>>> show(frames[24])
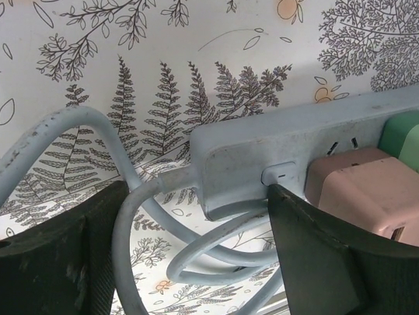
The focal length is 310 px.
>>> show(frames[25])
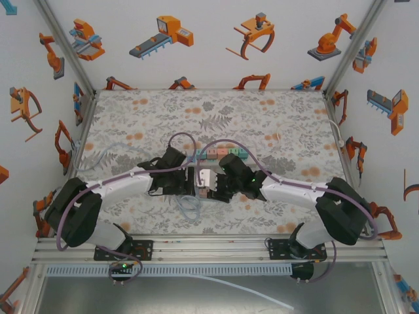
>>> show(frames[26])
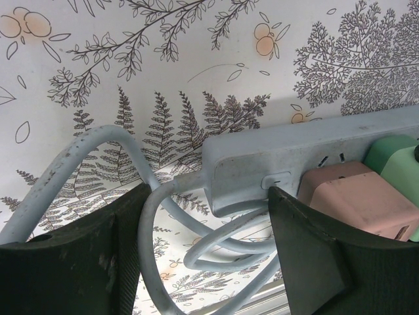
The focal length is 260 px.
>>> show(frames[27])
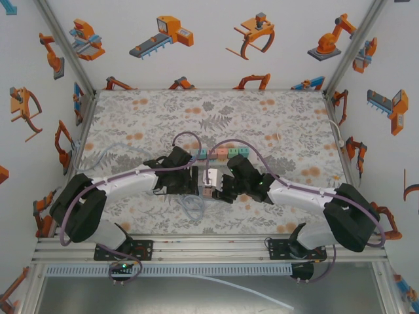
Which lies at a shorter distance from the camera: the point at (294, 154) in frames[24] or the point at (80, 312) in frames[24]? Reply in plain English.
The point at (80, 312) in frames[24] is closest.
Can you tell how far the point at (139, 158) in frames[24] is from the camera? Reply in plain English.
Roughly 15.0 centimeters.
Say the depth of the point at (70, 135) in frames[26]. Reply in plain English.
About 12.9 centimeters.
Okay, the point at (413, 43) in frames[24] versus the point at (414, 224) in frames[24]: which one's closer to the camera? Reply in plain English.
The point at (414, 224) in frames[24] is nearer the lens.
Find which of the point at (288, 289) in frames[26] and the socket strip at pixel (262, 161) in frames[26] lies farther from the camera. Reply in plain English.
The socket strip at pixel (262, 161) in frames[26] sits farther back.
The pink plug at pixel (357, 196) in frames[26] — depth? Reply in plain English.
About 12.9 centimeters.
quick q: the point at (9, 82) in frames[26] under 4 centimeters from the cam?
no
